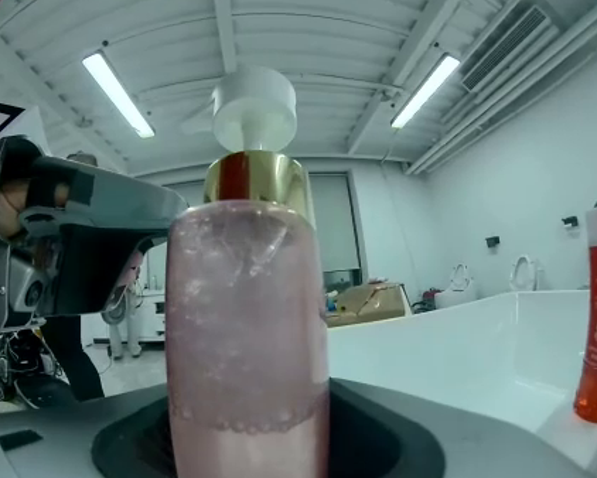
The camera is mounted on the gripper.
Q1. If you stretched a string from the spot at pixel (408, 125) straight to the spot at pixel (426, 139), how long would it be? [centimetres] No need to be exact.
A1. around 59 cm

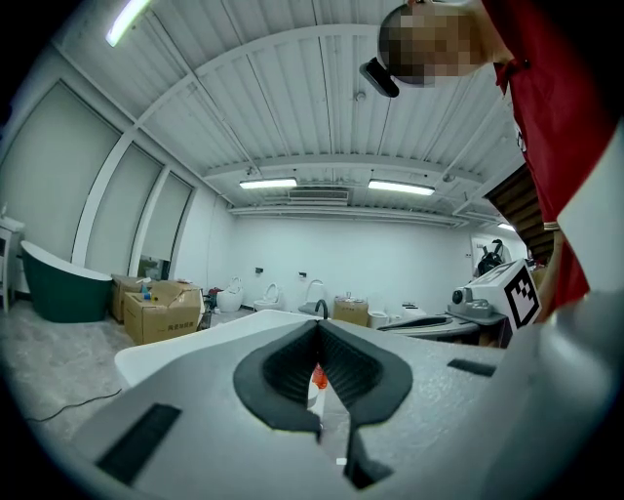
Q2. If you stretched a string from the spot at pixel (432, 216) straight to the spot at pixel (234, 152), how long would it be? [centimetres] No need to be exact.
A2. around 440 cm

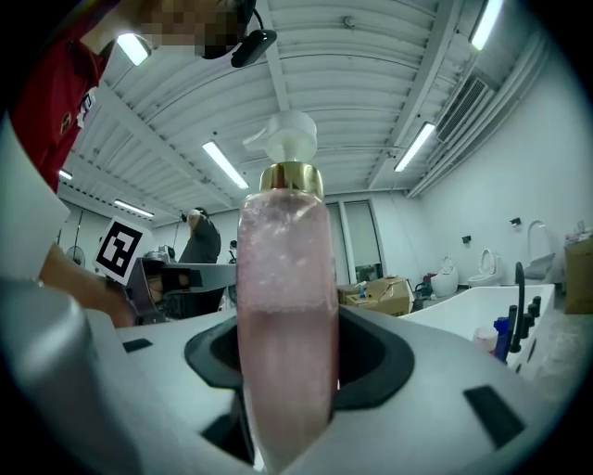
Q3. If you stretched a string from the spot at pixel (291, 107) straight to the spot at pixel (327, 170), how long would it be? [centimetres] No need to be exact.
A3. around 156 cm

